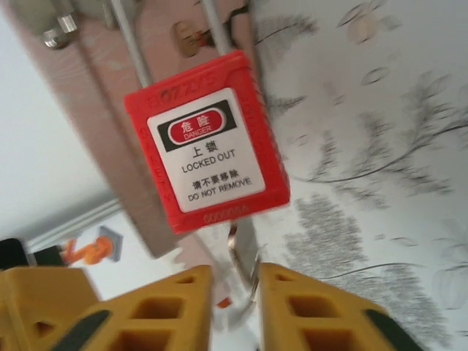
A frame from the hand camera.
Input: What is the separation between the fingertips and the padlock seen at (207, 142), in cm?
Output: 4.7 centimeters.
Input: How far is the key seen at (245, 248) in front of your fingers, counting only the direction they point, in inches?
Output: 0.3 inches.
